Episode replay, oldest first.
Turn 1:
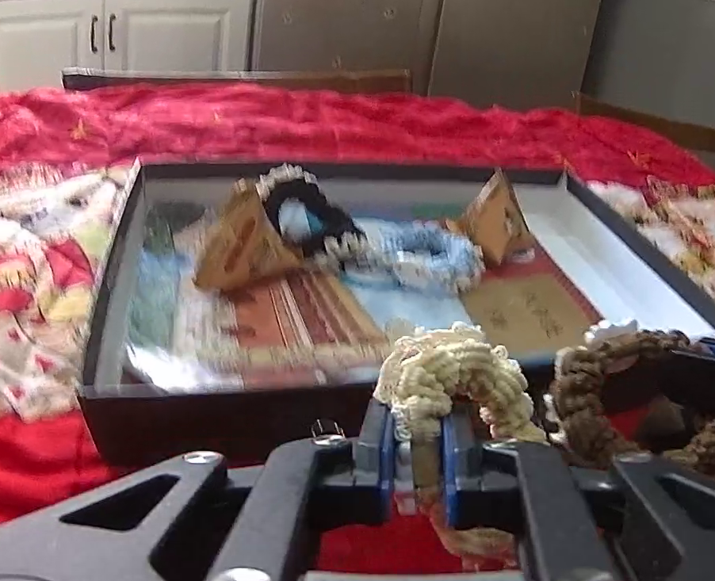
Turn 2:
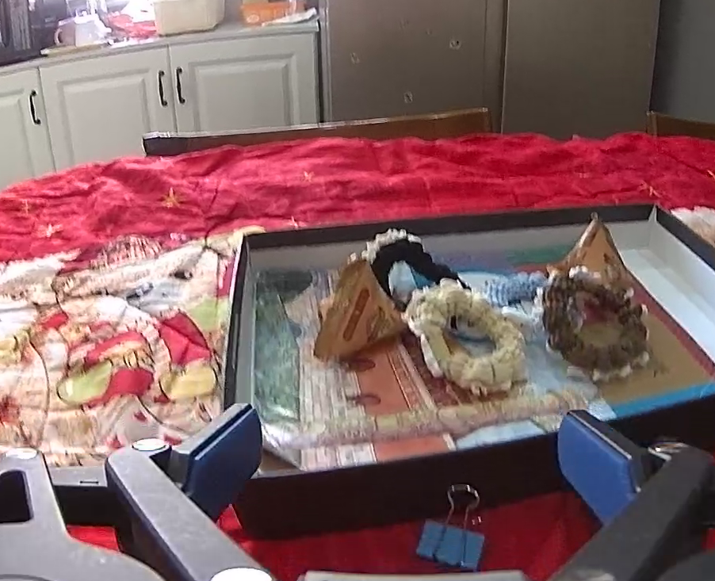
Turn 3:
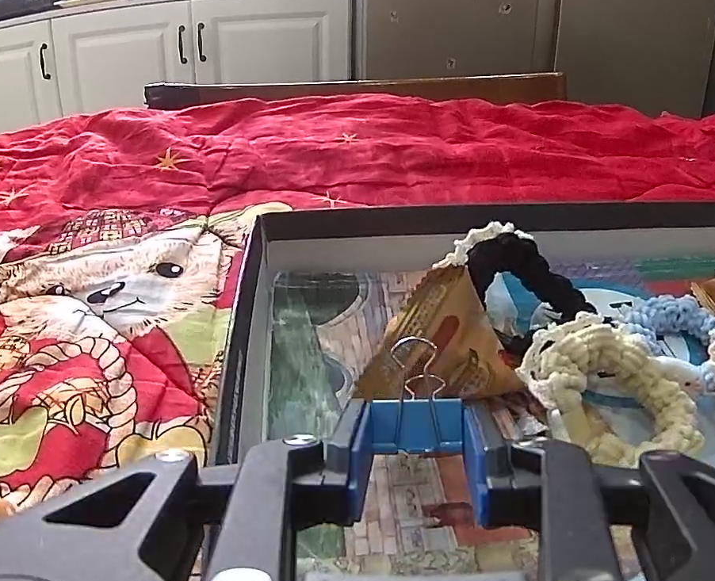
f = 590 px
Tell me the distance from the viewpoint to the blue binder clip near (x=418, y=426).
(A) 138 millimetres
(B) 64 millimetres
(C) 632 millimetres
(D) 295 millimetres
A
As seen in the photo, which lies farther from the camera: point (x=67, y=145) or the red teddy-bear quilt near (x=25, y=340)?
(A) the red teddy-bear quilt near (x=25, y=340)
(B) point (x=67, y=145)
B
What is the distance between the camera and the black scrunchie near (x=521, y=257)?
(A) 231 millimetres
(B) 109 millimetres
A
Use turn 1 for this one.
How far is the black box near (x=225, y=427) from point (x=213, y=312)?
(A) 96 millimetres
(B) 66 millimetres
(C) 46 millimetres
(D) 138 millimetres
A
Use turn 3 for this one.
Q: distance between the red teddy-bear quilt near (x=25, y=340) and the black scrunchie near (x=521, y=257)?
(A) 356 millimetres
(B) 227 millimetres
B
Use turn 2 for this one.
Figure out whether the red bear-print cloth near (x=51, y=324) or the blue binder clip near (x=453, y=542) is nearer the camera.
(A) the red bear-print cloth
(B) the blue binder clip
B
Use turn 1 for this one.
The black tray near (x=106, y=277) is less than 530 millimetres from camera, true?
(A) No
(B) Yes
B
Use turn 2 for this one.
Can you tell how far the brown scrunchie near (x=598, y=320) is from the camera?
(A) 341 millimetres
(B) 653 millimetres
A
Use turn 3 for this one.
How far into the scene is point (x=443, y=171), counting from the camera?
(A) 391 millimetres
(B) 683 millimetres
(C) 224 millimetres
A
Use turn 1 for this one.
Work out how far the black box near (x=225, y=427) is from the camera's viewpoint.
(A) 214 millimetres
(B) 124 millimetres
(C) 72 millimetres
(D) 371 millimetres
A
